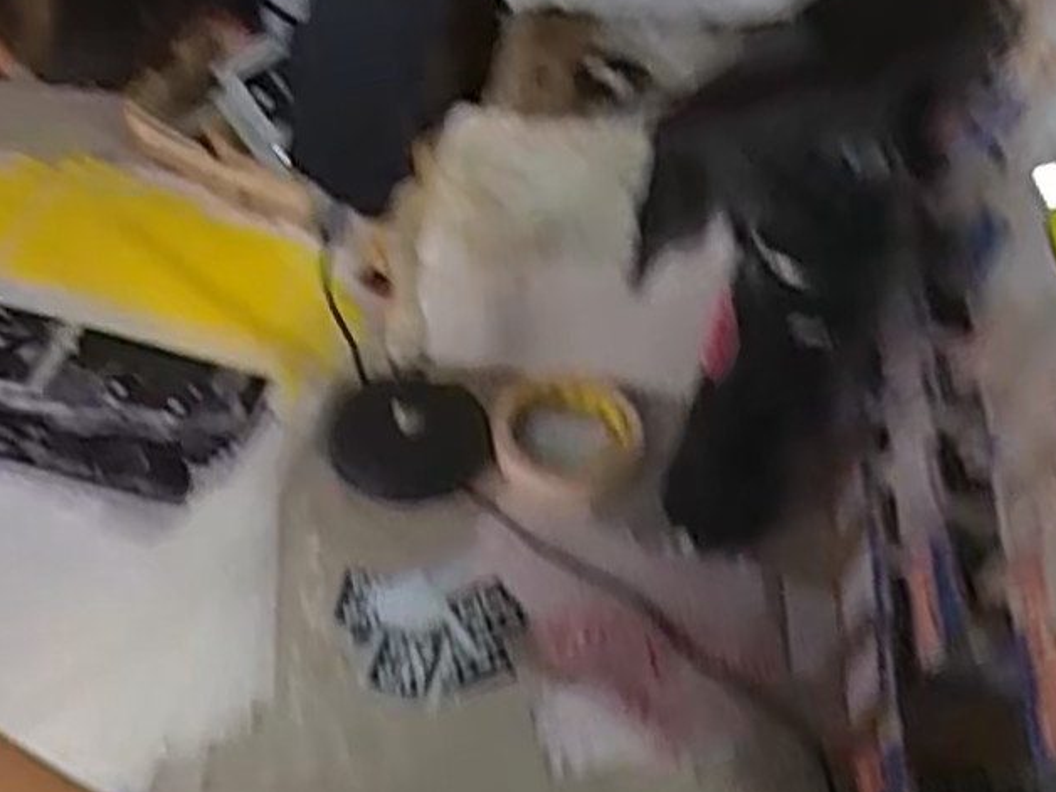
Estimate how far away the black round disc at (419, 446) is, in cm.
79.5
